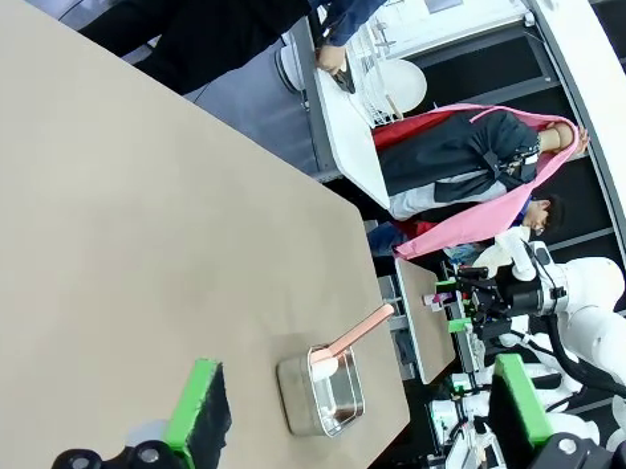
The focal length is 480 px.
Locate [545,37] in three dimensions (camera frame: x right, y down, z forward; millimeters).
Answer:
(2484, -2151, 4496)

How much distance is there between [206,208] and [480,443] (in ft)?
8.287

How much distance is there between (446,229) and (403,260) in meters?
0.289

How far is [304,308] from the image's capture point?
0.788 m

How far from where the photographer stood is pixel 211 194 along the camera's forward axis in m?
0.620

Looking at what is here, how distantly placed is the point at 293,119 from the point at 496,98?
2561 millimetres

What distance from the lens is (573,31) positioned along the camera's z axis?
13.992ft

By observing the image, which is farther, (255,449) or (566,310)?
(566,310)

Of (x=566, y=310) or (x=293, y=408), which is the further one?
(x=566, y=310)

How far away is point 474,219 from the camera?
2054 millimetres

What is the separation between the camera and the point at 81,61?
43.9 cm

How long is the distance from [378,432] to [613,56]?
491.3 cm

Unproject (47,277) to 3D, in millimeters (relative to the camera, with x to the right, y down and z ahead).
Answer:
(-213, 34, 344)

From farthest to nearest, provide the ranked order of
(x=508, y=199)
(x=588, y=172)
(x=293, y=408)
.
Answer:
(x=588, y=172) > (x=508, y=199) > (x=293, y=408)

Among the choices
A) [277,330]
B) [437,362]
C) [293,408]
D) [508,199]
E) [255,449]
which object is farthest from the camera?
[437,362]

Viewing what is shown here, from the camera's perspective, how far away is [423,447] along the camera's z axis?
1906 mm

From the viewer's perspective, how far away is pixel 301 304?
77.7 cm

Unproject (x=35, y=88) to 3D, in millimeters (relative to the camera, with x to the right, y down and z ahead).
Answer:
(-252, -130, 371)

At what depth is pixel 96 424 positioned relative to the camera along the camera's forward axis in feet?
1.119

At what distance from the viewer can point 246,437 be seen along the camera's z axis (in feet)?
1.707

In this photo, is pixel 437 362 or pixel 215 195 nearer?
pixel 215 195

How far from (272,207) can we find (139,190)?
1.053 ft

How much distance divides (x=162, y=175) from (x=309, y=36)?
999 millimetres
